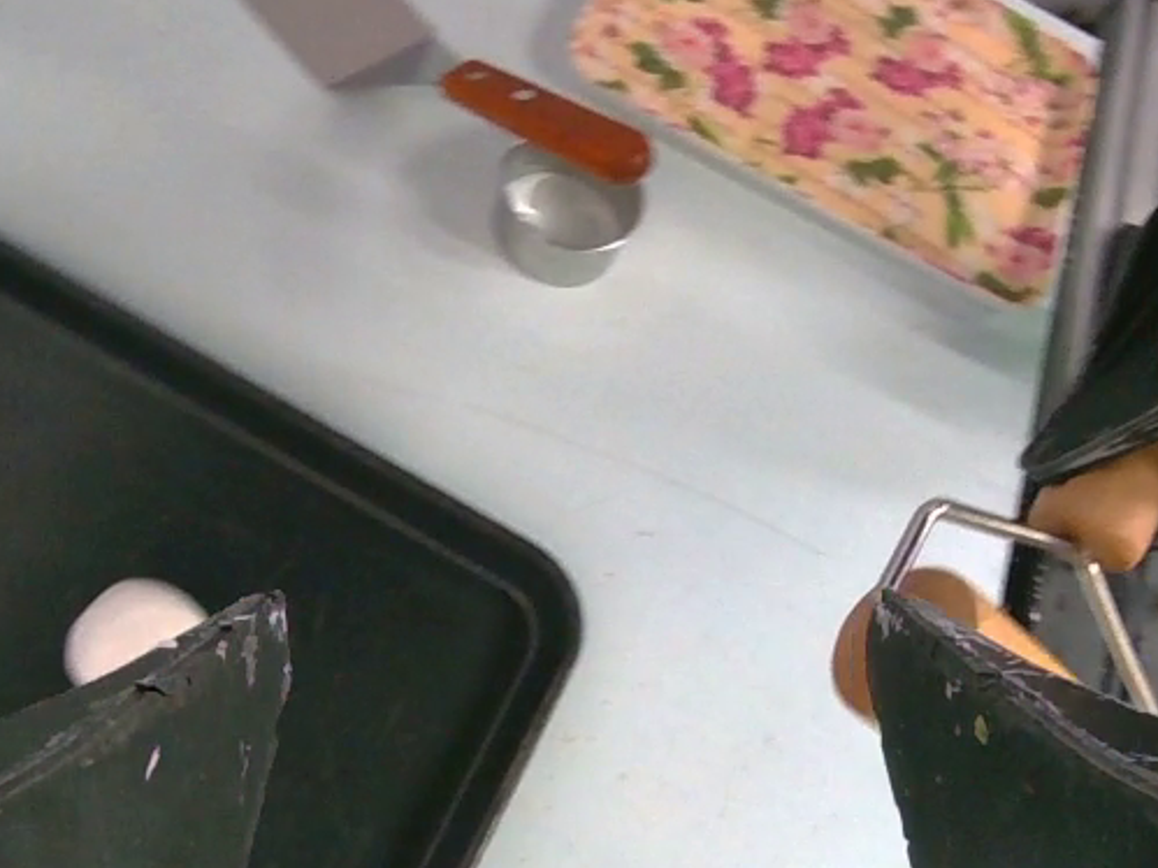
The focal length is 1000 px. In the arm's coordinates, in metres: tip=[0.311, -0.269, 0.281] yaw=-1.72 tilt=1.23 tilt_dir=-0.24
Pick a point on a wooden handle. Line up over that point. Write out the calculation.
Wooden handle: pixel (592, 140)
Going straight down, the gripper lands at: (407, 766)
Offset right in the image ≈ 0.053 m
Offset up in the image ≈ 0.242 m
Image right, in the arm's axes = (cos(yaw), sin(yaw)) = (cos(-1.72), sin(-1.72)) = (-0.149, -0.989)
Image up, in the arm's axes = (-sin(yaw), cos(yaw)) = (0.989, -0.149)
Move = offset right · image right + offset up · image up = 0.053 · (-0.149, -0.989) + 0.242 · (0.989, -0.149) = (0.231, -0.088) m
Target = tip + move = (0.311, -0.269) + (0.231, -0.088) = (0.542, -0.357) m
Distance to move = √(0.231² + (-0.088)²) = 0.247 m
Lined up to begin with (within 0.02 m)? 0.247 ≥ 0.02, so no
